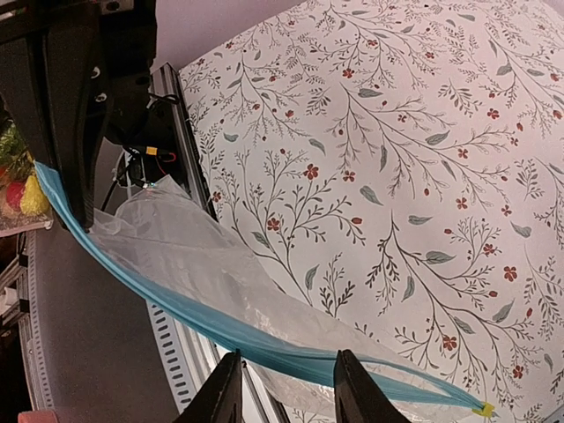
pixel column 282, row 156 depth: 37.8 centimetres
deeper of pixel column 127, row 392 and pixel column 470, row 193: pixel column 127, row 392
straight-line distance pixel column 470, row 193 to pixel column 284, row 289: 23.2 centimetres
pixel column 369, row 71 distance to camera: 38.1 centimetres
pixel column 253, row 344 distance from lens: 9.7 centimetres
